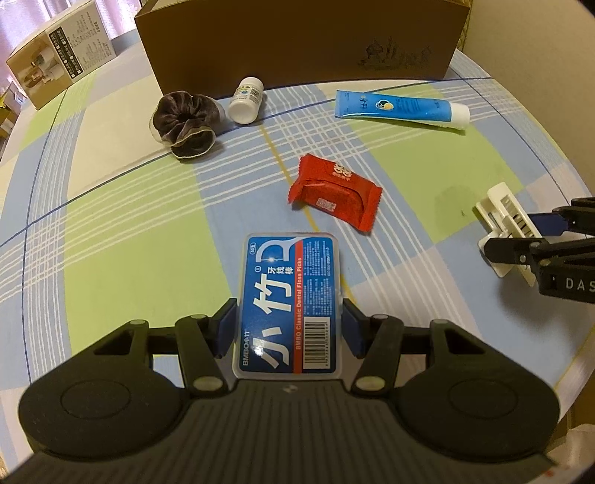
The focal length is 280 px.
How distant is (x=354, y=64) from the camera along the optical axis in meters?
0.27

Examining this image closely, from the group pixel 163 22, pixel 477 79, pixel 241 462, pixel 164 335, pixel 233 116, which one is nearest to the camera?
pixel 241 462

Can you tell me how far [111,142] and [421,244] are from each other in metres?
0.34

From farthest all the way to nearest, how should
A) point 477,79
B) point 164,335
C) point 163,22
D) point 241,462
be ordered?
point 477,79, point 163,22, point 164,335, point 241,462

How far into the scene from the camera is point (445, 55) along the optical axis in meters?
0.26

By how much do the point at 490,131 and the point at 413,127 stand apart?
0.12 metres

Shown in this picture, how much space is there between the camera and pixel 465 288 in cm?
18.0

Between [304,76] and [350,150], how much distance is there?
0.11 meters

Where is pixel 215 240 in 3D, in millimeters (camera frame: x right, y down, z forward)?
(-58, 2, 206)

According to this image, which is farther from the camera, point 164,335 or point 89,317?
point 89,317

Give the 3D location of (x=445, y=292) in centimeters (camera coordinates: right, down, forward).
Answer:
(11.4, 4.1, 18.1)

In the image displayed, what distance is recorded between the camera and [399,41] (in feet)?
0.78

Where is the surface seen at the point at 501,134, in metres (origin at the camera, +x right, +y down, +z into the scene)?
(0.263, -0.128, 0.257)

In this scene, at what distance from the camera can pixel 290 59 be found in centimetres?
25.0

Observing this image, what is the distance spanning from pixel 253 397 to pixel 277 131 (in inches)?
9.40

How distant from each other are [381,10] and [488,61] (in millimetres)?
333

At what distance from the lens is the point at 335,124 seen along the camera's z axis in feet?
0.84

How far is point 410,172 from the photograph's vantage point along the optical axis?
0.748ft

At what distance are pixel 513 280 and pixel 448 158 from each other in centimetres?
13.3

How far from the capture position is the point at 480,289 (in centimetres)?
17.9

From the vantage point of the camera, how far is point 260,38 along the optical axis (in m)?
0.22

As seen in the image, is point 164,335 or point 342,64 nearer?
point 164,335
